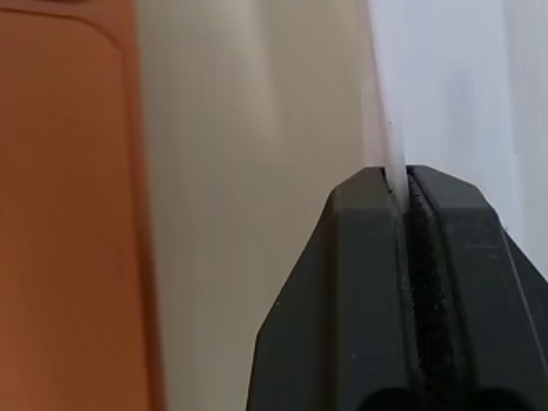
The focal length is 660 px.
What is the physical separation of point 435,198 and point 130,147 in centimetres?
7.1

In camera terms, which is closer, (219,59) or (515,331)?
(515,331)

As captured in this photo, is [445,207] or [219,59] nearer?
[445,207]

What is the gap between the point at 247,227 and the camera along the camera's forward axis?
151 millimetres

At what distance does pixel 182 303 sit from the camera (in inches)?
5.54

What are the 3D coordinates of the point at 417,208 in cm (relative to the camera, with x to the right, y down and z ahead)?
(1.8, 0.0, 8.2)

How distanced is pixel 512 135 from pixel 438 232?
0.290 feet

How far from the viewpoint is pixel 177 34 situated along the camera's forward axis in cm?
15.3

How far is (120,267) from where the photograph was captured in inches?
4.92

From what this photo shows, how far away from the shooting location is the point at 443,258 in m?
0.07

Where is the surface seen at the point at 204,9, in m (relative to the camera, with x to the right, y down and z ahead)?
(-0.017, -0.048, 0.158)

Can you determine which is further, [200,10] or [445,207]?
[200,10]

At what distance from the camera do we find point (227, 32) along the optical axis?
6.29 inches

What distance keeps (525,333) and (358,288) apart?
0.02 m

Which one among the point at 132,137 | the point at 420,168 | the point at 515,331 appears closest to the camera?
the point at 515,331

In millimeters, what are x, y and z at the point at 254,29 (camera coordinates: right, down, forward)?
(-5, -45, 164)

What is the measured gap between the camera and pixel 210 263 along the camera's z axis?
0.14 metres

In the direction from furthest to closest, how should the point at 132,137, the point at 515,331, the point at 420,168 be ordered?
the point at 132,137 > the point at 420,168 > the point at 515,331

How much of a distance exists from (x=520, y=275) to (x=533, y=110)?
9.8 cm

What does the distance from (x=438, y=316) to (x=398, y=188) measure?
2.5 cm

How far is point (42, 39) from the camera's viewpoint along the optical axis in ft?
0.41

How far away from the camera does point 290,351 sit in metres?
0.07

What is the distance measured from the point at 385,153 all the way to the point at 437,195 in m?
0.02
